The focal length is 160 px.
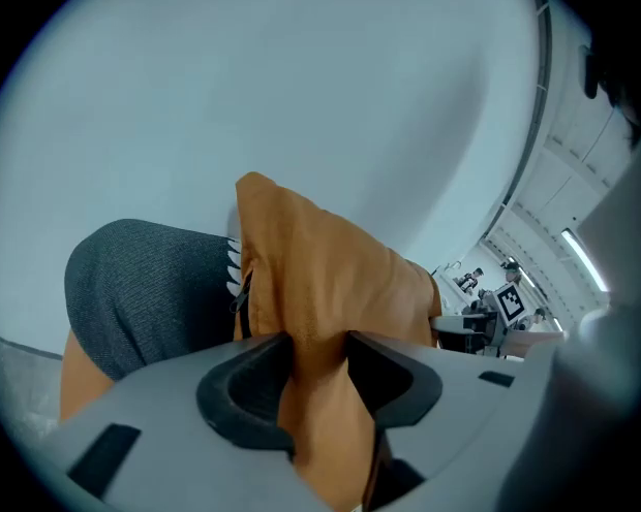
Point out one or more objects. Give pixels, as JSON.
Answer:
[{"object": "pillow", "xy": [317, 284]}]

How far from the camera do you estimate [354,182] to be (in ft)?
0.682

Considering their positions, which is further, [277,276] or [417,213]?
[417,213]

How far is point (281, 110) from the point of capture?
0.107m

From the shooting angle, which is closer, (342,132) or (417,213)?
(342,132)

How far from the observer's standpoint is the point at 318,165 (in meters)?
0.166

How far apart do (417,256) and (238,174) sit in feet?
2.521

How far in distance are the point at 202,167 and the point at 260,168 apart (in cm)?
5.5

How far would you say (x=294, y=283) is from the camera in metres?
0.096

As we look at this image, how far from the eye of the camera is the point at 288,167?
151mm

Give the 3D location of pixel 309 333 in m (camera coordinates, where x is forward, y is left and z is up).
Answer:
(0.087, 0.006, -0.047)

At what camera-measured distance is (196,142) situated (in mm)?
91

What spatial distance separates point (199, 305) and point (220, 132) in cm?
16.0

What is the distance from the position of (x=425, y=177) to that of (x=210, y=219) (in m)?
0.398

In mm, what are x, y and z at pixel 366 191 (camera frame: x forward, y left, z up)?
(232, -73, 103)

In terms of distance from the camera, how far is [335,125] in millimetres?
138

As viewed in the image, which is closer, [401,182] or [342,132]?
[342,132]

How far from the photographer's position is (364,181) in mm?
215
